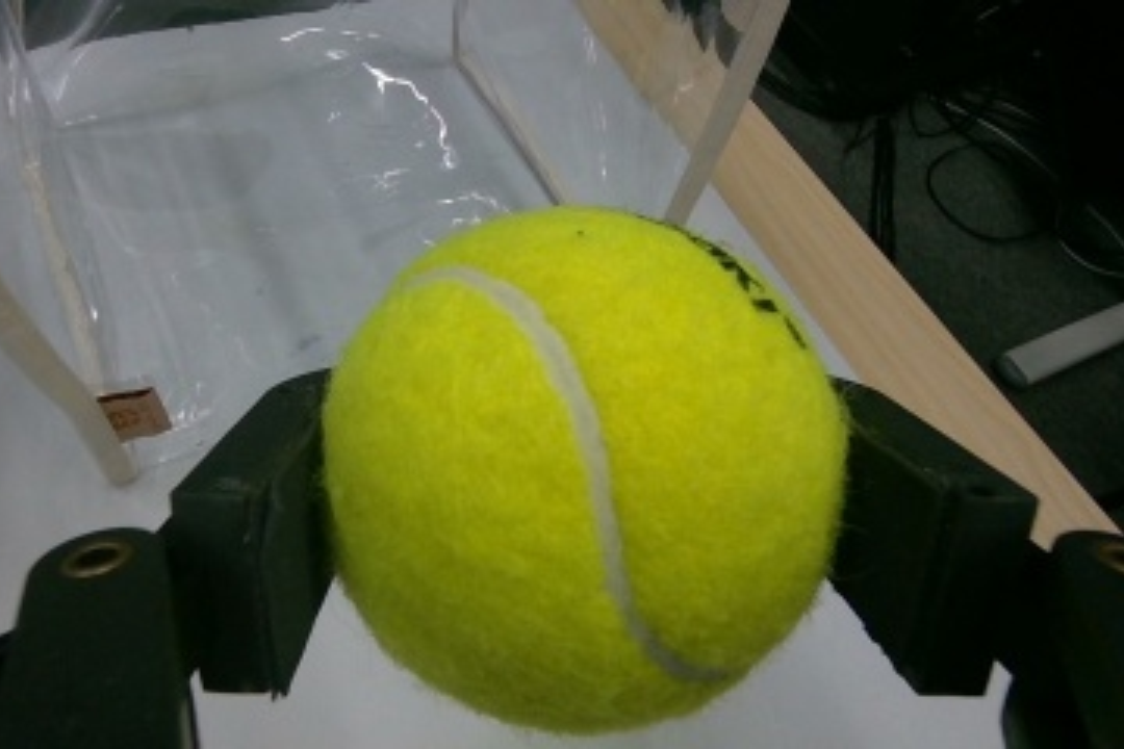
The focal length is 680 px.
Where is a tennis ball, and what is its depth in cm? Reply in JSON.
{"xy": [588, 432], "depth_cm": 6.3}
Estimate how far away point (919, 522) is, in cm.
7.2
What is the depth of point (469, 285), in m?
0.07
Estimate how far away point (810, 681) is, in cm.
27.1
